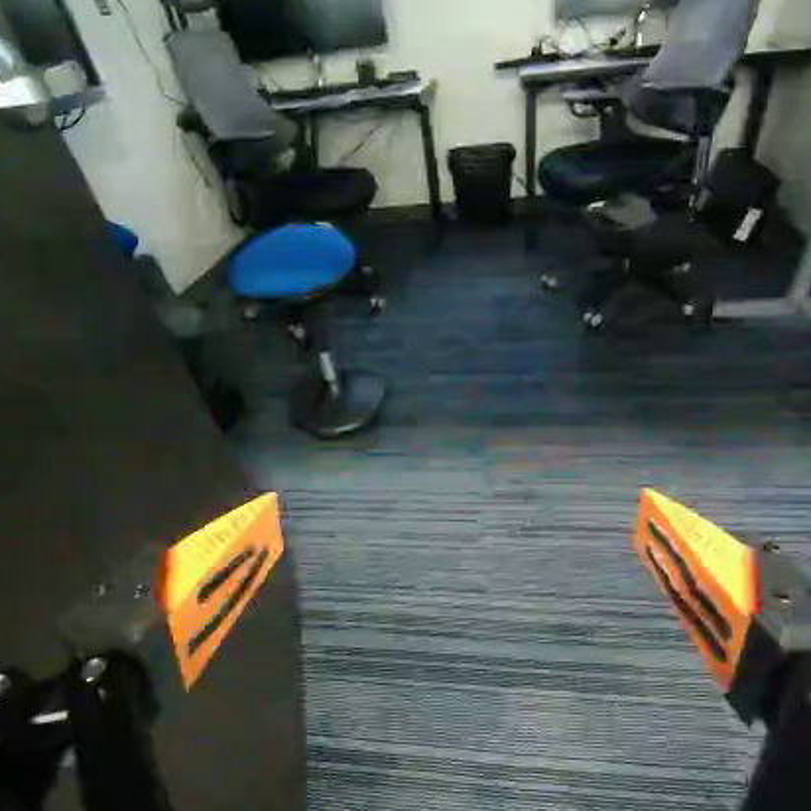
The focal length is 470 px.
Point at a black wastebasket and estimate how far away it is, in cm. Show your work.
Pixel: (479, 166)
Endpoints: (455, 184), (510, 184)
Span in pixels = 510 − 455 = 55 px
True span ≈ 30.6 cm
Distance = focal length × true span ÷ span in pixels = 470 × 30.6 ÷ 55 = 261.5 cm
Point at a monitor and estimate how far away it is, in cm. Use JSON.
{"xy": [317, 4], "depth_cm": 220.8}
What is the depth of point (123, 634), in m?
0.11
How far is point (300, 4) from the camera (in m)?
2.21
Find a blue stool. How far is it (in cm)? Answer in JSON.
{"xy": [290, 264], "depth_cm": 113.6}
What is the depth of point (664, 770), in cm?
75.6
